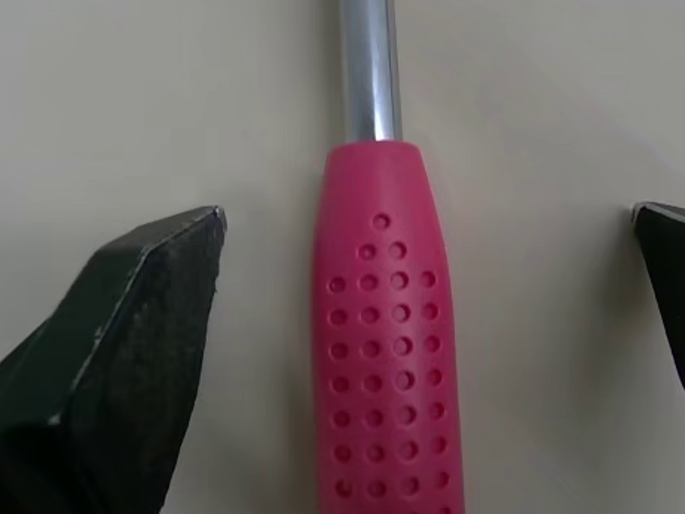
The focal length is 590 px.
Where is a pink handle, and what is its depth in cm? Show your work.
Pixel: (384, 326)
Edges: (313, 354), (454, 346)
Span in pixels = sqrt((454 - 313)^2 + (354 - 346)^2) = 141 px
Real span: about 2.0 cm
Distance = focal length * real span / span in pixels = 590 * 2.0 / 141 = 8.4 cm
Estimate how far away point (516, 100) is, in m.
0.106
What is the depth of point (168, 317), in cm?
7.3
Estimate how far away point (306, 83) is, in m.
0.107
